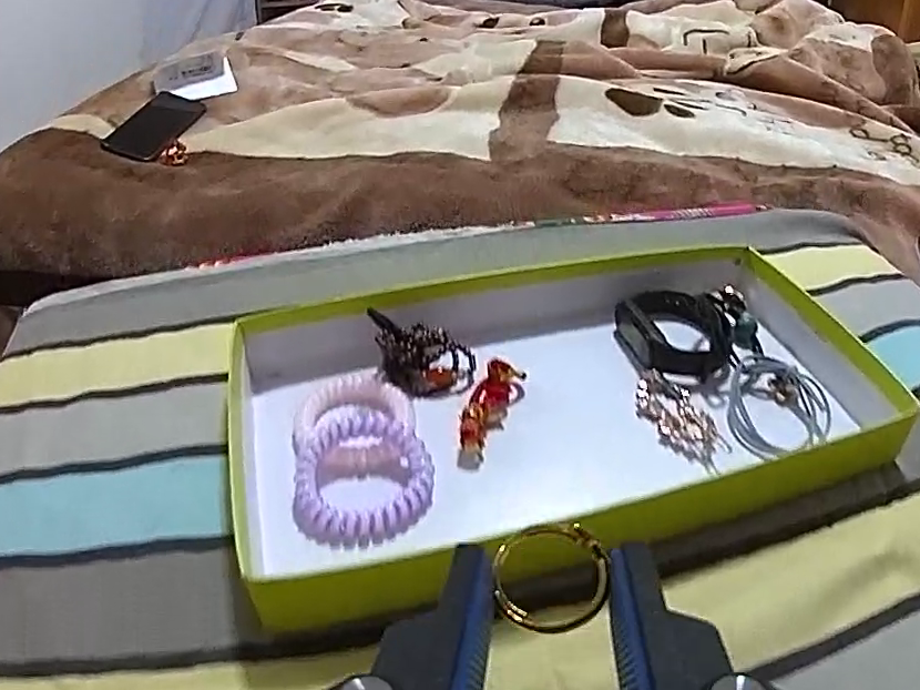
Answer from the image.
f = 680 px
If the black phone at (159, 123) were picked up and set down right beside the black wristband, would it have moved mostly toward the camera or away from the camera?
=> toward the camera
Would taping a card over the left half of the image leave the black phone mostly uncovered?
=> no
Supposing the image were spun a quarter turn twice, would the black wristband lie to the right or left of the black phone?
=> left
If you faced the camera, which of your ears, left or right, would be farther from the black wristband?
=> right
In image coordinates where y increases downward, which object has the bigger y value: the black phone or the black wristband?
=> the black wristband
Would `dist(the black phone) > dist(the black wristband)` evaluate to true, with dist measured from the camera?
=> yes
